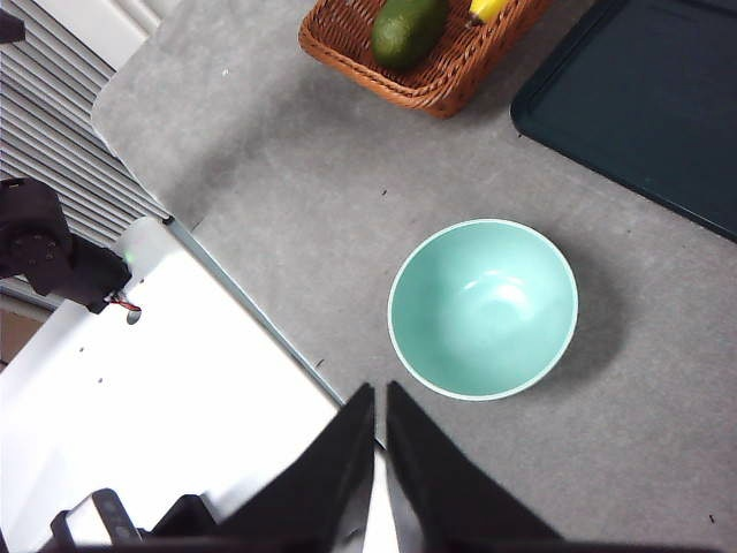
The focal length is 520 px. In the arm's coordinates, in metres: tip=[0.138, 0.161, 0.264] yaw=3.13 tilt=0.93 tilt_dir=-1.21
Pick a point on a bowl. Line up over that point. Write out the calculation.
Bowl: pixel (484, 309)
Spot straight below the gripper: (548, 487)
Error right in the image ~ -0.027 m
Error up in the image ~ 0.119 m
Image right, in the arm's axes = (cos(yaw), sin(yaw)) = (cos(3.13), sin(3.13)) = (-1.000, 0.012)
Image up, in the arm's axes = (-sin(yaw), cos(yaw)) = (-0.012, -1.000)
Move = error right * image right + error up * image up = -0.027 * (-1.000, 0.012) + 0.119 * (-0.012, -1.000) = (0.026, -0.119) m
Target = tip + move = (0.138, 0.161) + (0.026, -0.119) = (0.164, 0.042) m
Length of the move = sqrt(0.026**2 + (-0.119)**2) = 0.122 m
Lined up before the move (within 0.02 m)? 0.122 >= 0.02, so no
